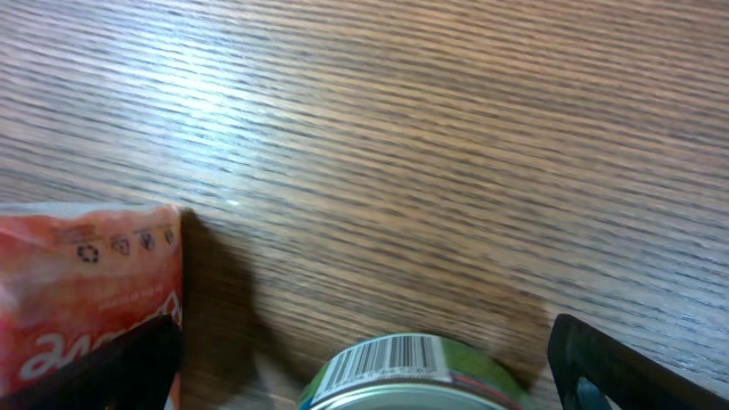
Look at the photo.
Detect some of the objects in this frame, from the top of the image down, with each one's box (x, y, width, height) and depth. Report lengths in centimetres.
1. red plastic packet: [0, 204, 182, 192], 7.5 cm
2. green can: [298, 333, 231, 77], 8.3 cm

